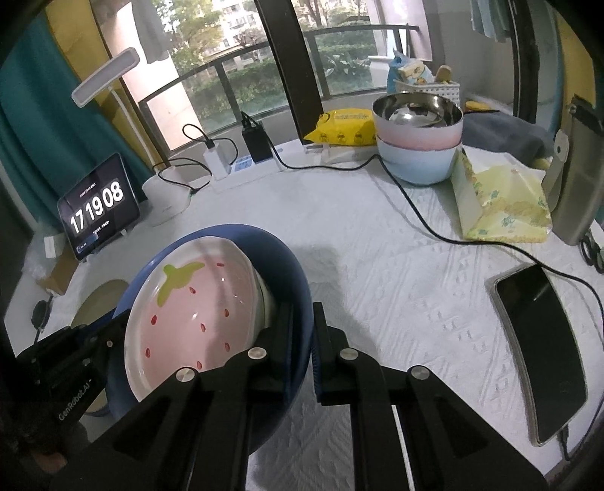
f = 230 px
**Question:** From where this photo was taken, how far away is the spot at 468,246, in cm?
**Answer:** approximately 19.5 cm

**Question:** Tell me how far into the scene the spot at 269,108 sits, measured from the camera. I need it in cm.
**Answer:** approximately 173.7 cm

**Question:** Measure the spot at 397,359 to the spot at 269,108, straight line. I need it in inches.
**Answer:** approximately 80.9 in

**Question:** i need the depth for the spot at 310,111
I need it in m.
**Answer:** approximately 0.487 m

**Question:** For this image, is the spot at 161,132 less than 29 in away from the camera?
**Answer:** no

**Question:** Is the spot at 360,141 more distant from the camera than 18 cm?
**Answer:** yes

